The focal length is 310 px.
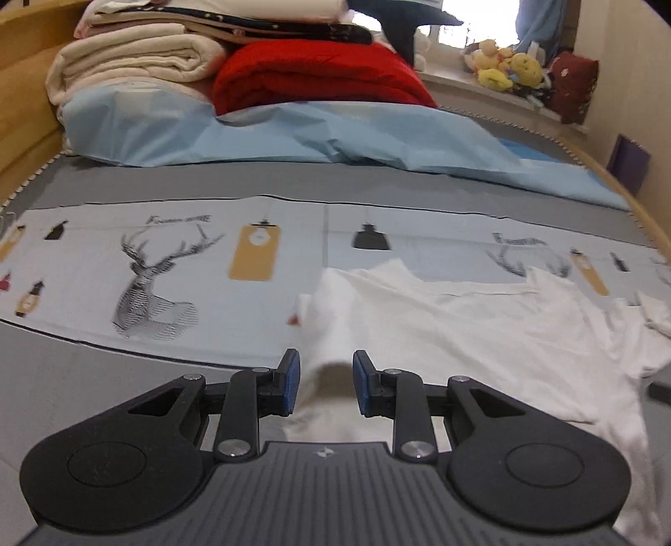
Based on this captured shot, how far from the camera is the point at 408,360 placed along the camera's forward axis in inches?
12.85

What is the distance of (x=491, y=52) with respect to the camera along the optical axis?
39.46 inches

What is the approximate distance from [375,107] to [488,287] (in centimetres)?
47.2

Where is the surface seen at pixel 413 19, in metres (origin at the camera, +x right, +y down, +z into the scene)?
(0.237, -0.727, 0.614)

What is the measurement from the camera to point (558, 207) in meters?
0.611

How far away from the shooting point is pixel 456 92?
101.7 centimetres

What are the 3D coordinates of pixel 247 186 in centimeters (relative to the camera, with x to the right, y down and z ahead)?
(-15.2, -18.0, 55.8)

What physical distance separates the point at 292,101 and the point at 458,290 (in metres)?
0.561

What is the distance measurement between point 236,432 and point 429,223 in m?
0.503

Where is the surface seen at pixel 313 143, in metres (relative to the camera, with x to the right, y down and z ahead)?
(-0.033, -0.306, 0.642)

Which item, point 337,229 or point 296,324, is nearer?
point 296,324

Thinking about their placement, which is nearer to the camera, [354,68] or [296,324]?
[296,324]

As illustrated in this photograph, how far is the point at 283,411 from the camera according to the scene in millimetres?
99

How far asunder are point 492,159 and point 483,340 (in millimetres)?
505

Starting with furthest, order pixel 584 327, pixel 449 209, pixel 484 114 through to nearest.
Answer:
pixel 484 114
pixel 449 209
pixel 584 327

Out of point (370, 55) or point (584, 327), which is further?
point (370, 55)

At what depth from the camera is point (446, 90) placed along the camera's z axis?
3.351ft

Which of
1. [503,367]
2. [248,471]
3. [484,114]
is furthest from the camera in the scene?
[484,114]

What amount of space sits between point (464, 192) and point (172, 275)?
0.570 metres

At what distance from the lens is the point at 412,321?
36.5 cm

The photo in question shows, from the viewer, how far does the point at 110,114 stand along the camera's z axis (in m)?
0.542

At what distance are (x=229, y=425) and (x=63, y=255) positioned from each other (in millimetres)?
564

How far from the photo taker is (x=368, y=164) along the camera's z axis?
64.9cm
